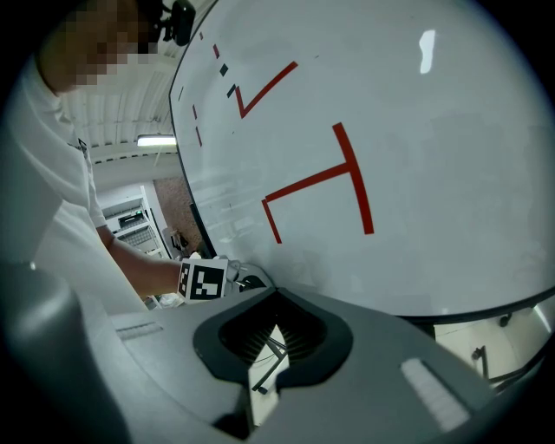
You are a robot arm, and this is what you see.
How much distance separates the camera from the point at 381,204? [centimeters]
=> 11.3 cm
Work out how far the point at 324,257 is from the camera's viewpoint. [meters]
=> 0.180 m
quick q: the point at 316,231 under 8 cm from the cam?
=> no
